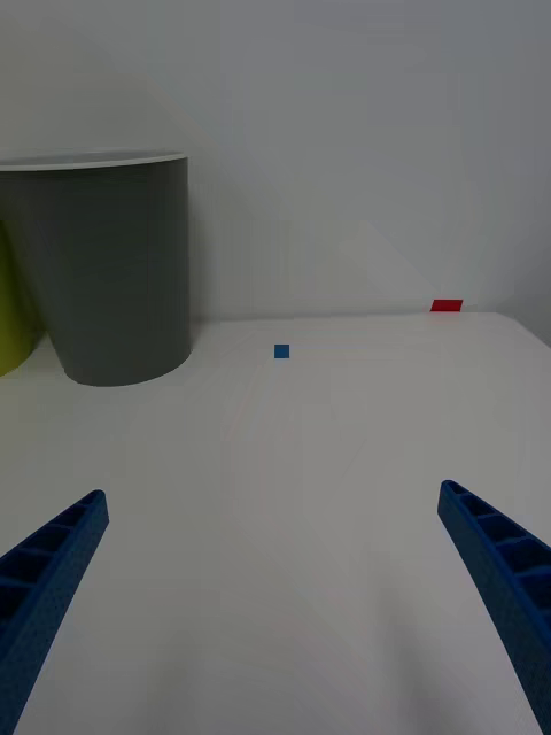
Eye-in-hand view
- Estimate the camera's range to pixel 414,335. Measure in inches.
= 23.4
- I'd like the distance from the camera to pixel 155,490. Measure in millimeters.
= 377
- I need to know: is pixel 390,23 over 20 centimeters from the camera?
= Yes.
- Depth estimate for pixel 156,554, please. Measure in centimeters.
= 32.1
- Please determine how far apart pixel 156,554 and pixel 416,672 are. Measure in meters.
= 0.182
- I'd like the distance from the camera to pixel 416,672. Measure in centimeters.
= 23.4
